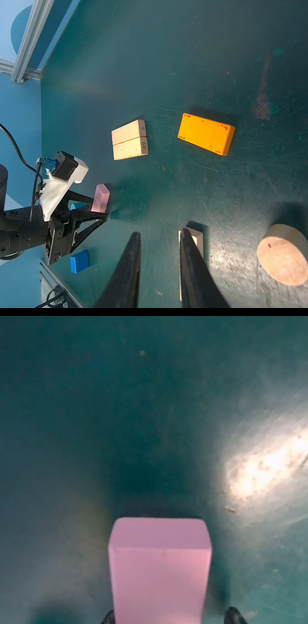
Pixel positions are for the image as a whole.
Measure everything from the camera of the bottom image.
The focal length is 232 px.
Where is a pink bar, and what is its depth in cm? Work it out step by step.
Pixel: (161, 580)
Endpoints: (112, 595), (205, 595)
Span in pixels = 205 − 112 = 93 px
Real span ≈ 2.8 cm
Distance from the camera = focal length × real span ÷ span in pixels = 232 × 2.8 ÷ 93 = 7.0 cm
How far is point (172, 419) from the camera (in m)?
0.066
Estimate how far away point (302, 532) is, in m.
0.084
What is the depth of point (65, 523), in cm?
7.9
